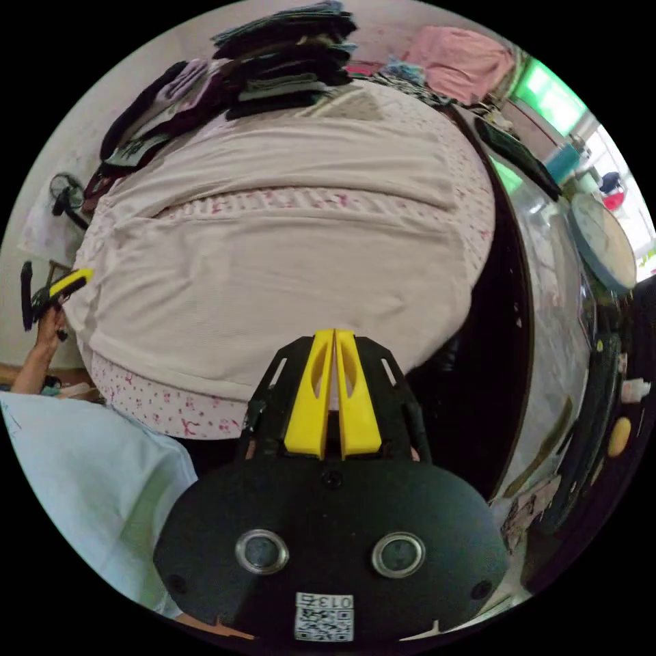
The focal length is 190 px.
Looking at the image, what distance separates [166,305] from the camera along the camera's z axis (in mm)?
201

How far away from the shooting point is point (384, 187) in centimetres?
21.5

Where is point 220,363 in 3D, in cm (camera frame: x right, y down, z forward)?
(-12.3, 3.5, 19.2)

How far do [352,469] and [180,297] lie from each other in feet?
0.876

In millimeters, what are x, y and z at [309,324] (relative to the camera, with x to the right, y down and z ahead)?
(-20, -8, 196)

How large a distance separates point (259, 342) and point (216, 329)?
0.056m

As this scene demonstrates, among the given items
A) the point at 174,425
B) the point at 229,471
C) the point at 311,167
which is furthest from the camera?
the point at 311,167

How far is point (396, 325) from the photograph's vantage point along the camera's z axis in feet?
0.630

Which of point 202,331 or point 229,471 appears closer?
point 229,471

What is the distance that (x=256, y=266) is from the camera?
206 mm

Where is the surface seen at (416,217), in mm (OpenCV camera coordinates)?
(113, -148, 207)

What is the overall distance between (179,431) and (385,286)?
1.040 ft

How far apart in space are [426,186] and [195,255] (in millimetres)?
347

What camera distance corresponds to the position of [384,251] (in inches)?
7.93

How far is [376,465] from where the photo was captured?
47 millimetres

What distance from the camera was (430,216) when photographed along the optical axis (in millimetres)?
211

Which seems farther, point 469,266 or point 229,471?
point 469,266

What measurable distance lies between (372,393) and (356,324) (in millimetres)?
123

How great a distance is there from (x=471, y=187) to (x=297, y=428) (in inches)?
16.54

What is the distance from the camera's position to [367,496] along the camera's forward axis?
0.040m

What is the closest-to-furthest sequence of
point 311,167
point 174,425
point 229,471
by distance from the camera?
1. point 229,471
2. point 174,425
3. point 311,167

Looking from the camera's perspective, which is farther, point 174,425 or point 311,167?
point 311,167

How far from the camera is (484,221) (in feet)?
0.690
